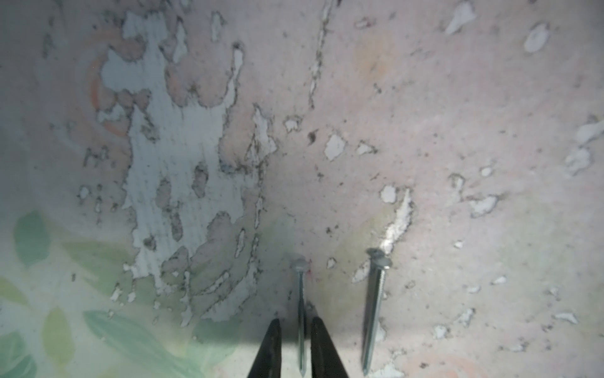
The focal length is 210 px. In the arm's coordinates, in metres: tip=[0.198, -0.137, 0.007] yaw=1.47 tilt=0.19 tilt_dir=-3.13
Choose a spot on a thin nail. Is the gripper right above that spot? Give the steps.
Thin nail: pixel (301, 310)
Where the gripper would land: (295, 322)
Error right in the picture ≈ 0.002 m
Error up in the picture ≈ 0.007 m
Picture right, in the arm's axes = (cos(yaw), sin(yaw)) = (cos(1.47), sin(1.47)) = (0.101, 0.995)
Picture up, in the arm's axes = (-sin(yaw), cos(yaw)) = (-0.995, 0.101)
Move = error right × picture right + error up × picture up = 0.002 × (0.101, 0.995) + 0.007 × (-0.995, 0.101) = (-0.007, 0.003) m
Target = tip + move = (0.198, -0.137) + (-0.007, 0.003) = (0.191, -0.134) m
Distance to move = √((-0.007)² + 0.003²) = 0.008 m
Lined up (within 0.02 m)? 0.008 < 0.02, so yes
